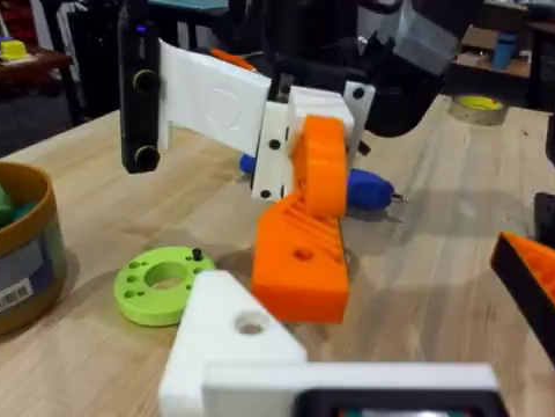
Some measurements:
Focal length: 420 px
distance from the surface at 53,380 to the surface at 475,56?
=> 2493 mm.
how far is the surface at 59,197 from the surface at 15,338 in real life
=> 223 mm.
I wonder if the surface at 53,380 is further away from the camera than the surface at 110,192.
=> Nope.
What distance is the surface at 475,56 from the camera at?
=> 2251 mm.
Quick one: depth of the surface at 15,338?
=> 350 mm.
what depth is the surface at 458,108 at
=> 794 mm.
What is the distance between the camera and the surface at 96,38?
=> 2089 mm.
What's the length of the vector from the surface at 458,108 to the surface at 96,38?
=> 1880 mm.
